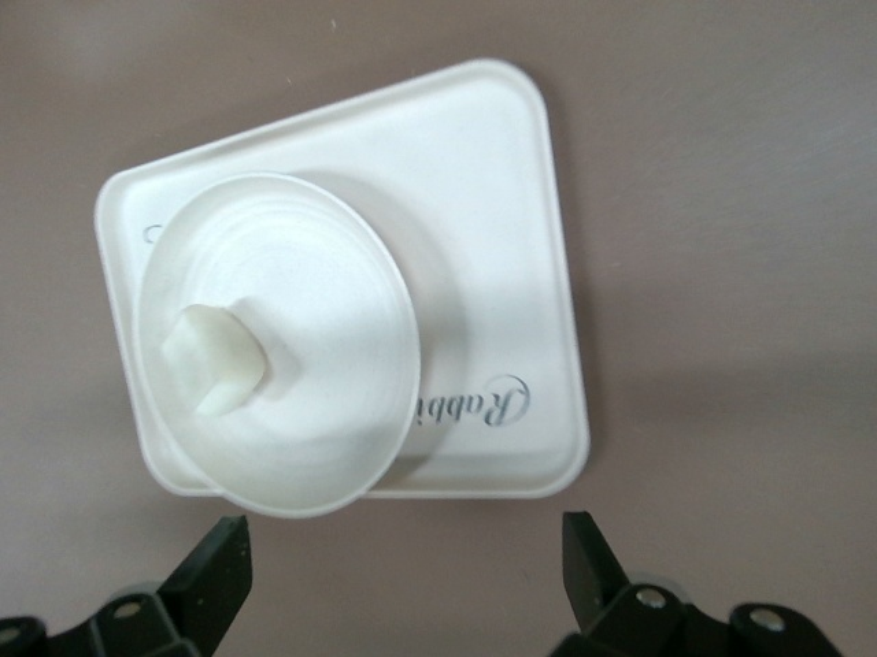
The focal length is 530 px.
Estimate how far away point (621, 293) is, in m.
0.260
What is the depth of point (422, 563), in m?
0.320
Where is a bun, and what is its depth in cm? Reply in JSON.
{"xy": [213, 359], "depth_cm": 29.3}
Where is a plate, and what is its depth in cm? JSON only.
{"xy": [315, 409], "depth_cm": 32.7}
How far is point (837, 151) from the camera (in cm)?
22.2
